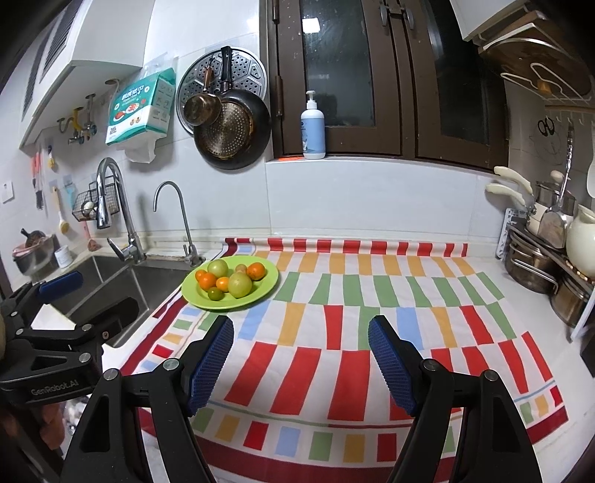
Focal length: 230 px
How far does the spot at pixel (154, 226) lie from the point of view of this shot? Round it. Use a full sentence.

The estimated depth of the spot at pixel (154, 226) from the camera is 29 inches.

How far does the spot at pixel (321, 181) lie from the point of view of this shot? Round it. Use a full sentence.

The estimated depth of the spot at pixel (321, 181) from the camera is 22 inches.

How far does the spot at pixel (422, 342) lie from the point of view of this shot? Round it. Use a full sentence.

The estimated depth of the spot at pixel (422, 342) from the camera is 12 inches.

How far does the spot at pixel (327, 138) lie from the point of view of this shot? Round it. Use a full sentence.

The estimated depth of the spot at pixel (327, 138) from the camera is 23 inches.

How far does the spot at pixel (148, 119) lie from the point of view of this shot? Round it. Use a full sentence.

The estimated depth of the spot at pixel (148, 119) from the camera is 17 inches.

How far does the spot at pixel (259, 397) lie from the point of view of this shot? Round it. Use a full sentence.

The estimated depth of the spot at pixel (259, 397) from the camera is 10 inches.

